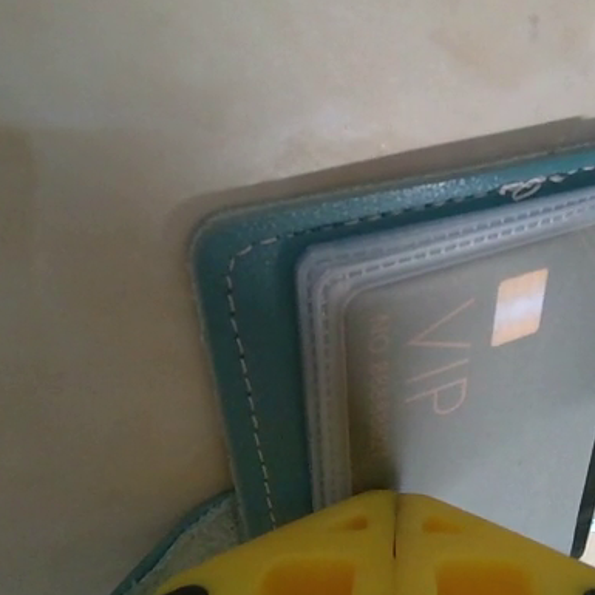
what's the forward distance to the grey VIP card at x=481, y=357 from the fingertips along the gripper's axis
Around 0.7 cm forward.

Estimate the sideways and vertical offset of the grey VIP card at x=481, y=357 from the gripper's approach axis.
It's 1.2 cm right and 2.6 cm up.

